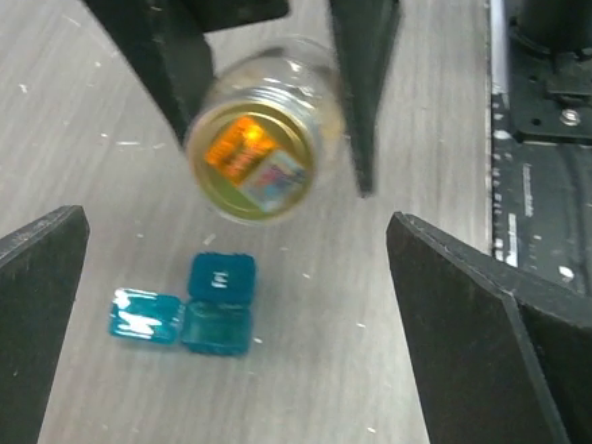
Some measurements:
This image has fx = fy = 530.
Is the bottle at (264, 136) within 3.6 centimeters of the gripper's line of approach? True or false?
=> True
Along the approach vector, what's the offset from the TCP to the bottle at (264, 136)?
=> 17 millimeters
